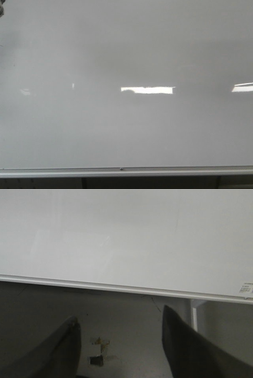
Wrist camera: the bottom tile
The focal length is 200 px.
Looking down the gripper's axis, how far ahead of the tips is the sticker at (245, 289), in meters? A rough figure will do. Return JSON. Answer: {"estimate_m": 0.25}
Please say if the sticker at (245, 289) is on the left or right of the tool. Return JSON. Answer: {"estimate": "right"}
